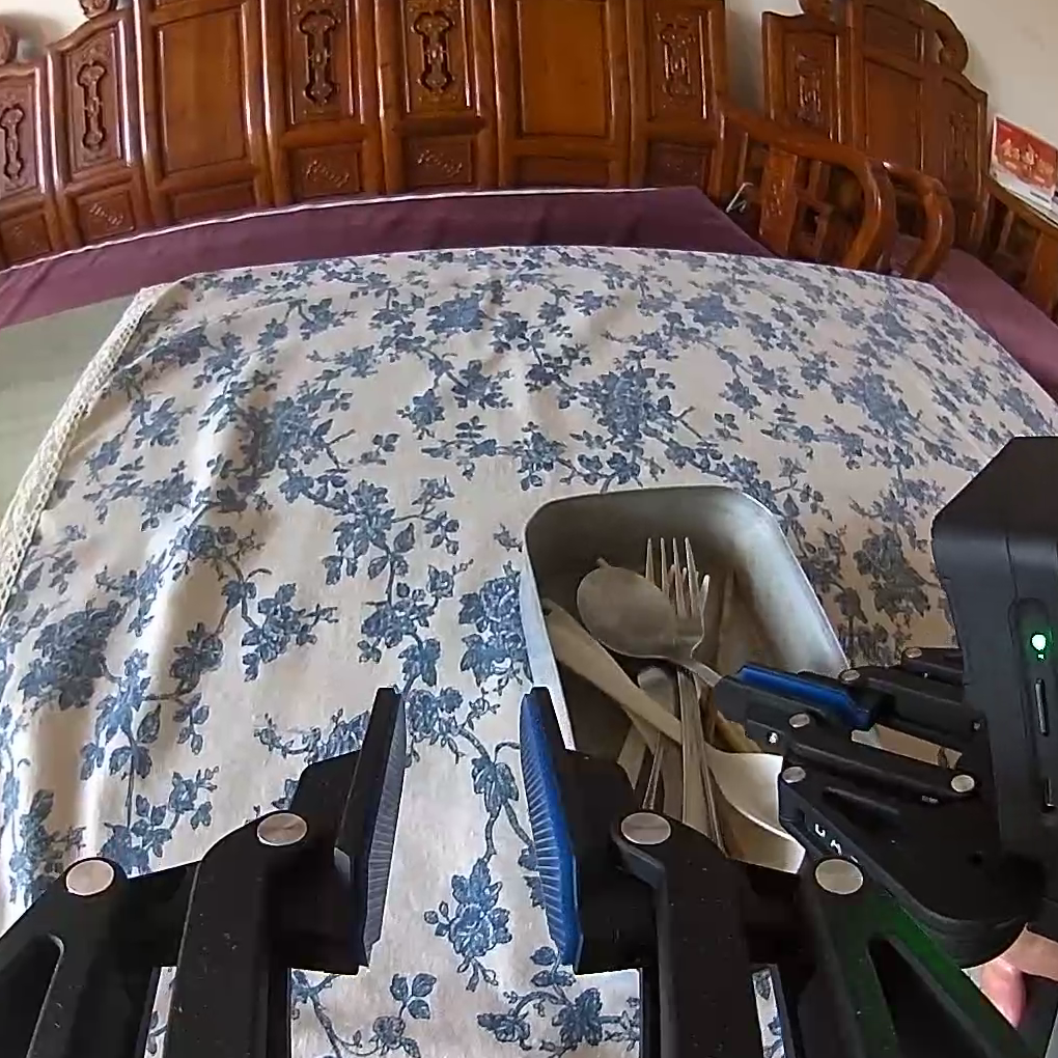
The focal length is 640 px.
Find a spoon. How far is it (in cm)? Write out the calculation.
Position in the image: (623, 609)
Opposite edges: (587, 573), (683, 669)
Size in the image = sqrt((683 - 587)^2 + (669 - 573)^2) = 136 px
True size ≈ 6.1 cm
Depth = focal length * true size / size in the image = 640 * 6.1 / 136 = 28.7 cm
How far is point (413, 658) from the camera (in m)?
0.29
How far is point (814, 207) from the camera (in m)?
0.79
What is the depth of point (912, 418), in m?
0.43
